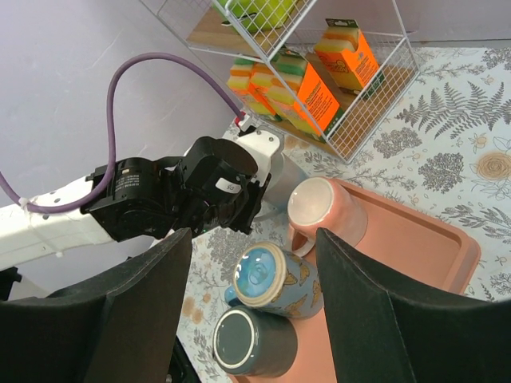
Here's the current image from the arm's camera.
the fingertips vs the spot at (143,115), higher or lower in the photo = lower
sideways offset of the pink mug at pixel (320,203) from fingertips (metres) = right by 0.085
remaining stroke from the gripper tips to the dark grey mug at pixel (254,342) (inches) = 1.1
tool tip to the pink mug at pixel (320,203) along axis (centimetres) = 17.3
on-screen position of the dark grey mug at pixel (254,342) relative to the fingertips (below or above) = below
